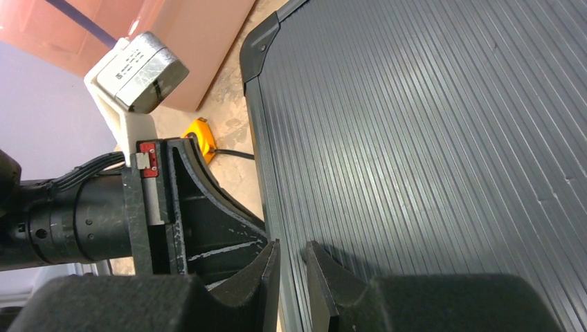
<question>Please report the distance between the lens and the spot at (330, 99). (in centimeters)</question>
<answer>Estimated at 17 cm.</answer>
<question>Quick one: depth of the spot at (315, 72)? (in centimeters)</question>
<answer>18 cm.</answer>
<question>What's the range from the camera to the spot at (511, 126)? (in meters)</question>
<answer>Roughly 0.11 m.</answer>
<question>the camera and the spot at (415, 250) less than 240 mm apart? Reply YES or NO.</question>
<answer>YES</answer>
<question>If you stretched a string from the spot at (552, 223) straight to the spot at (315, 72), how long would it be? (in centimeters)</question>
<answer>About 13 cm, straight-line.</answer>
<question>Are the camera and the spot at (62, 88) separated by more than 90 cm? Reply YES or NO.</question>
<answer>NO</answer>
